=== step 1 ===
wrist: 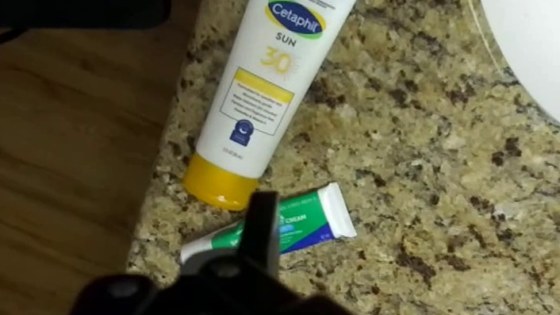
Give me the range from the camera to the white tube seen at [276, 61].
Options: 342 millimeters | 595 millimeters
342 millimeters
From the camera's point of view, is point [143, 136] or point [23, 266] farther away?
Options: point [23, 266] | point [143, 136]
point [23, 266]
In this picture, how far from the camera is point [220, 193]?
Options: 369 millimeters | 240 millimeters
369 millimeters
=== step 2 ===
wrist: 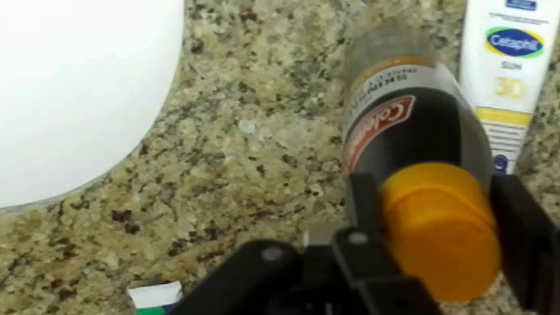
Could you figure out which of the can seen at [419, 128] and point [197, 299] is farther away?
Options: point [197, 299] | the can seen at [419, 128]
the can seen at [419, 128]
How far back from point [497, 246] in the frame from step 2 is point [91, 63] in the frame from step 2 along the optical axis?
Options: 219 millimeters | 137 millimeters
219 millimeters
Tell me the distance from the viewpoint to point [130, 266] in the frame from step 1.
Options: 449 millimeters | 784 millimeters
449 millimeters
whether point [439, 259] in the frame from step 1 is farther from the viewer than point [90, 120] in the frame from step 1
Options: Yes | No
No
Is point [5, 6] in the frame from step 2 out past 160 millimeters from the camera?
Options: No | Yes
Yes
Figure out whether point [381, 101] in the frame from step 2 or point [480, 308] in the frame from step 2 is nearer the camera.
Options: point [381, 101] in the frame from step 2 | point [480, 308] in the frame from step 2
point [381, 101] in the frame from step 2
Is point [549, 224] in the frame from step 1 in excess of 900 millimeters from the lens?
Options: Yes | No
No
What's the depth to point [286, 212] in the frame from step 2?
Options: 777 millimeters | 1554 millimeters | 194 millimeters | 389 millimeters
389 millimeters
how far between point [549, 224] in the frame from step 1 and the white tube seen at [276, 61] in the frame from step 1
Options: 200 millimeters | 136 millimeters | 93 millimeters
200 millimeters
